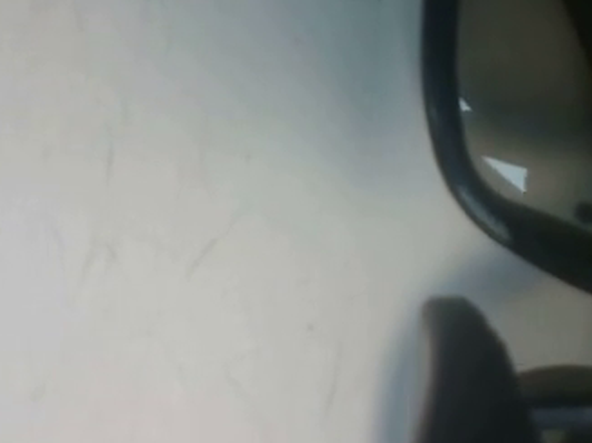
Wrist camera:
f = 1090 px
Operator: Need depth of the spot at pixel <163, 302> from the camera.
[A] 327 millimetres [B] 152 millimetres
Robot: B
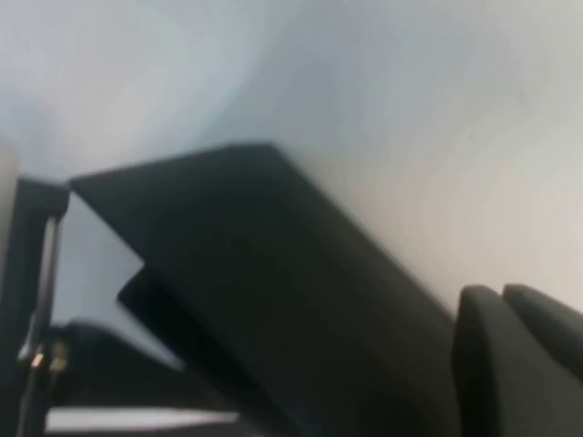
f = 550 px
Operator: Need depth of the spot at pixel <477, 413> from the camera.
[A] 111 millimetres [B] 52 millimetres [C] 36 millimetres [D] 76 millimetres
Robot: D
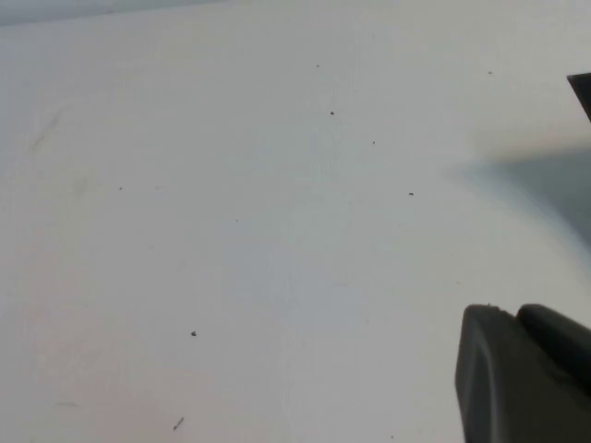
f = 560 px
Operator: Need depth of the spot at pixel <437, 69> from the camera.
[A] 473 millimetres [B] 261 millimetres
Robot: A
